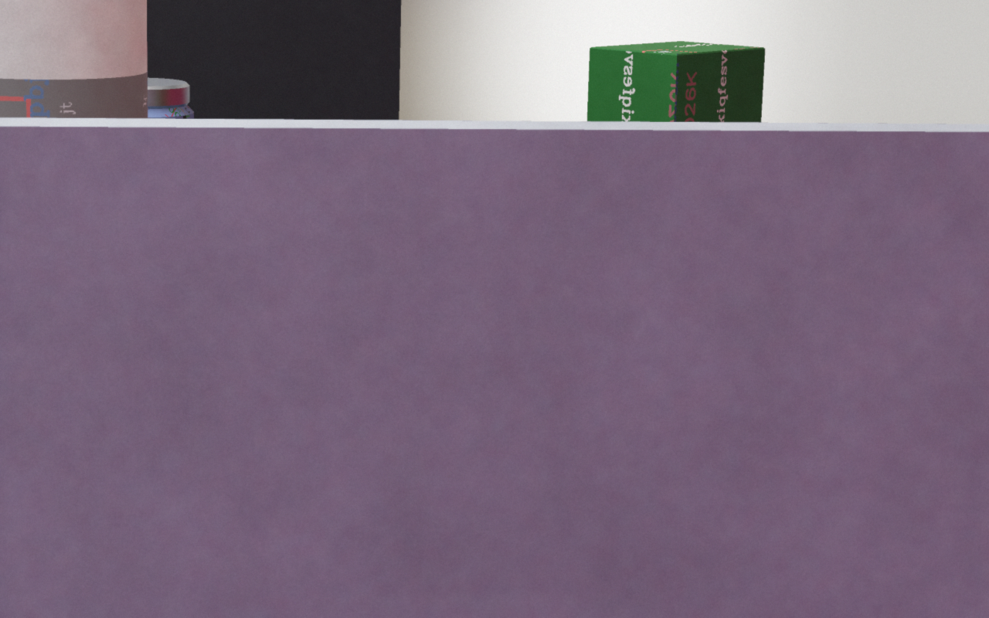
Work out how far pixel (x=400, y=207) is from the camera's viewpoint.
52.9 cm
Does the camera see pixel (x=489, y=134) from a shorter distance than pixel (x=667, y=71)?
Yes
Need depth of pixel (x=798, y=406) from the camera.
56.4 cm
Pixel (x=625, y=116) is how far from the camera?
107.5 cm
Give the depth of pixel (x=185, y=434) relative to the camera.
53.0 cm
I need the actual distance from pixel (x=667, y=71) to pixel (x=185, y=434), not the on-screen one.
57.6 cm
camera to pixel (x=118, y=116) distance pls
80.5 cm
